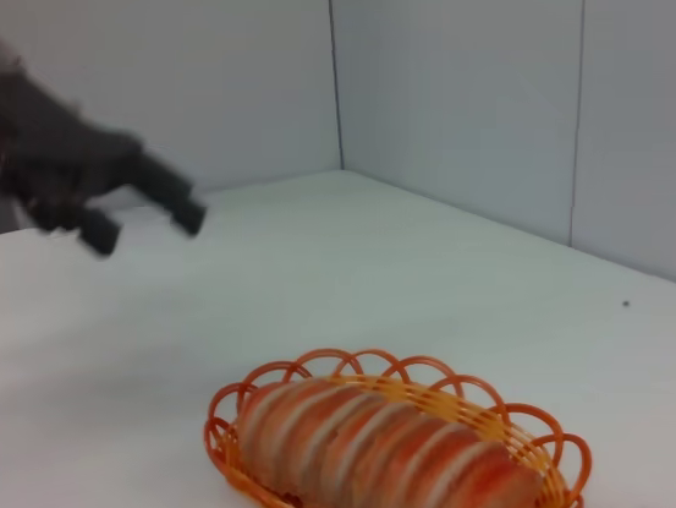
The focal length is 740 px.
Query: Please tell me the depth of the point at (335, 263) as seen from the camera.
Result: approximately 65.0 centimetres
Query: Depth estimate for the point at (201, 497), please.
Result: approximately 36.0 centimetres
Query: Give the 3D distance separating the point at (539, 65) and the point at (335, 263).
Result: approximately 24.5 centimetres
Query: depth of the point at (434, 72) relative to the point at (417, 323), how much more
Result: approximately 25.5 centimetres
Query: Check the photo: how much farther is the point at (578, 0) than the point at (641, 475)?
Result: approximately 24.0 centimetres
